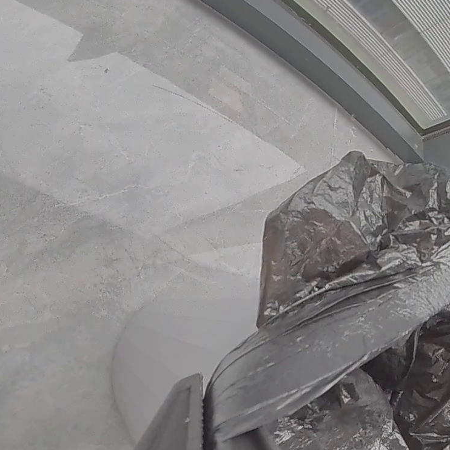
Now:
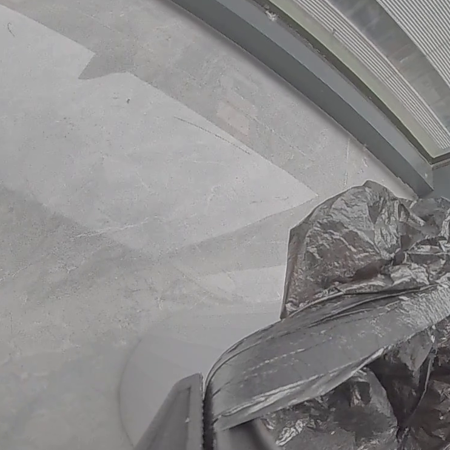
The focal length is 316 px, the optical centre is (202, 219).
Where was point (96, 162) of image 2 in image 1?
[74, 131]
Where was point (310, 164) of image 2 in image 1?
[296, 133]
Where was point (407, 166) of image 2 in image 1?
[396, 137]
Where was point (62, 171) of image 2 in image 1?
[40, 142]
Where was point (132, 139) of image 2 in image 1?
[111, 108]
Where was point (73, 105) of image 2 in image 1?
[50, 76]
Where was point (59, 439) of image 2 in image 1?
[42, 412]
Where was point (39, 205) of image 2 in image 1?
[17, 176]
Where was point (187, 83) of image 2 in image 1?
[167, 53]
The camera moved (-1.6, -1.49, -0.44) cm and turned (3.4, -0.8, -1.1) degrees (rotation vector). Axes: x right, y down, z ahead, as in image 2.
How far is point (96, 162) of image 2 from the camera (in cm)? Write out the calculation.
Match in image 1: (74, 131)
Lens distortion: too large to triangulate
Estimated depth ~ 32.0 cm
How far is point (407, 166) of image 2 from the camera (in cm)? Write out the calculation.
Match in image 1: (396, 137)
Lens distortion: too large to triangulate
Estimated depth ~ 57.9 cm
